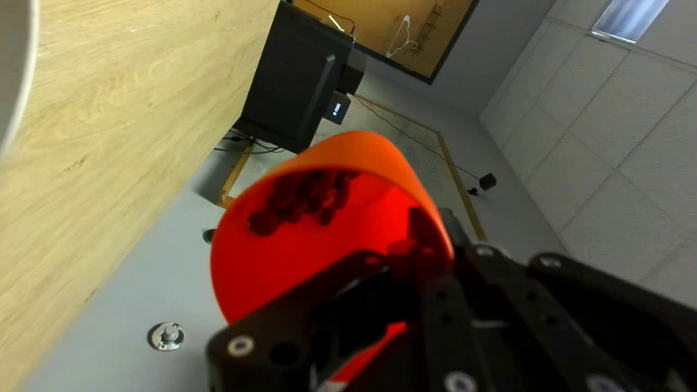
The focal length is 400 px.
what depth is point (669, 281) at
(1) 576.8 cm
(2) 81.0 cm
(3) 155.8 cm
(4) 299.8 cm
3
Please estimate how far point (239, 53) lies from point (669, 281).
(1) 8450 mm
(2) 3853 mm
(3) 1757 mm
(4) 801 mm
3
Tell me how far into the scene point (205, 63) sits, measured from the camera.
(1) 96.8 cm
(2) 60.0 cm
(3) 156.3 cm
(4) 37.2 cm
2
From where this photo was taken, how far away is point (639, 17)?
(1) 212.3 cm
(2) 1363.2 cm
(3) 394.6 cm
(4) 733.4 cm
1
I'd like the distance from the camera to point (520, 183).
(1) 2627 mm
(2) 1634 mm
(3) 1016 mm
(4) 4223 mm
1
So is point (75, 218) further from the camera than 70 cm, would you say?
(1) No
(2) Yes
1
